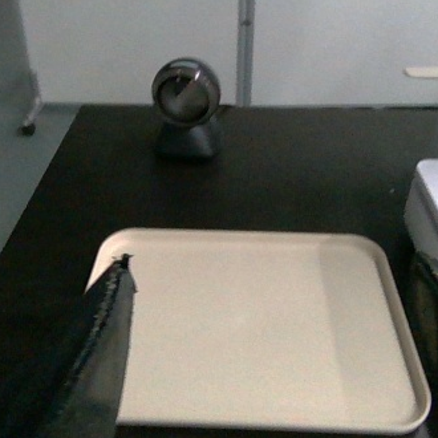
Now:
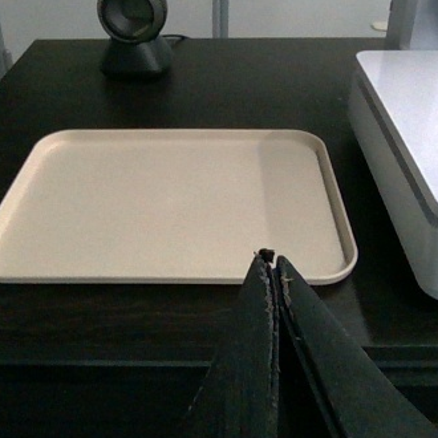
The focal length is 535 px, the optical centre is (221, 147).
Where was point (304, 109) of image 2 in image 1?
[358, 204]
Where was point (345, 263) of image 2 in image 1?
[418, 407]
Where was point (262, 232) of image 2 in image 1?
[332, 362]
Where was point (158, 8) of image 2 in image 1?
[213, 94]
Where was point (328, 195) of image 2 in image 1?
[393, 318]
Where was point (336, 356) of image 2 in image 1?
on the gripper
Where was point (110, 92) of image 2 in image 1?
[164, 175]
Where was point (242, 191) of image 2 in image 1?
[307, 309]
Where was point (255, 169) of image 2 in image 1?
[317, 281]
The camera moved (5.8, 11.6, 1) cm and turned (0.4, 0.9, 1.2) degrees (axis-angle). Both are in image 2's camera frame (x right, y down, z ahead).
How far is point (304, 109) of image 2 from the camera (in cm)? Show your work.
Match in image 1: (358, 204)
Lens distortion: small
Corrected for the turn = (358, 204) rotated by (-0.4, -0.9, -1.2) degrees = (350, 205)
Disparity in y = 205 − 109 = 96 px
Pixels from centre = 205 − 147 = 58 px
Depth = (focal length × move down − pixels from centre × move ahead) / disparity = (535 × 11.6 − 58 × 1) / 96 = (6206 − 58) / 96 = 6148 / 96 = 64.0 cm
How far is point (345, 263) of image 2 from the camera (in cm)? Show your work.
Match in image 1: (418, 407)
Lens distortion: small
Corrected for the turn = (418, 407) rotated by (-0.4, -0.9, -1.2) degrees = (415, 406)
Disparity in y = 406 − 263 = 143 px
Pixels from centre = 406 − 147 = 259 px
Depth = (focal length × move down − pixels from centre × move ahead) / disparity = (535 × 11.6 − 259 × 1) / 143 = (6206 − 259) / 143 = 5947 / 143 = 41.6 cm
